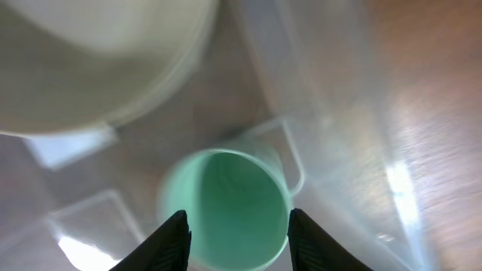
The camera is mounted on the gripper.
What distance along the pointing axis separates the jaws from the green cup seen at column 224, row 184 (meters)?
0.117 m

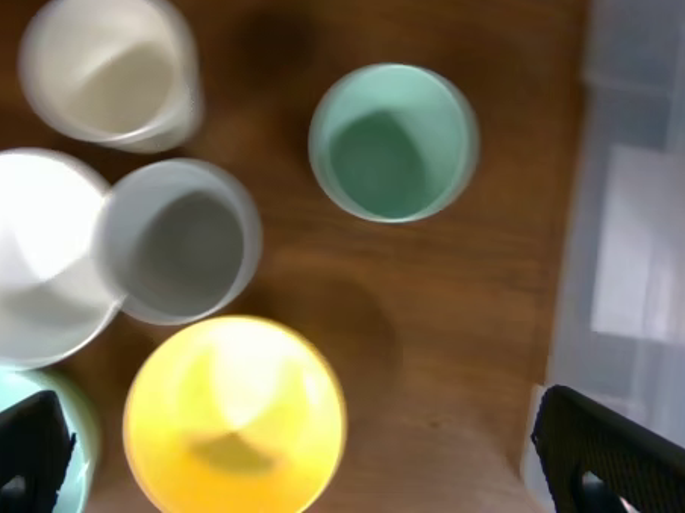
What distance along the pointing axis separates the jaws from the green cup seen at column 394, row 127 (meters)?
0.236 m

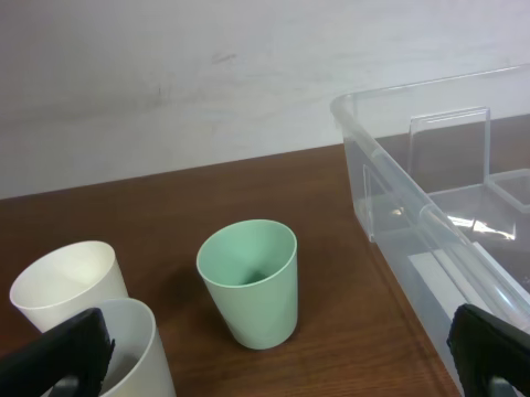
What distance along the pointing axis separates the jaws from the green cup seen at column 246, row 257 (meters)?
0.190 m

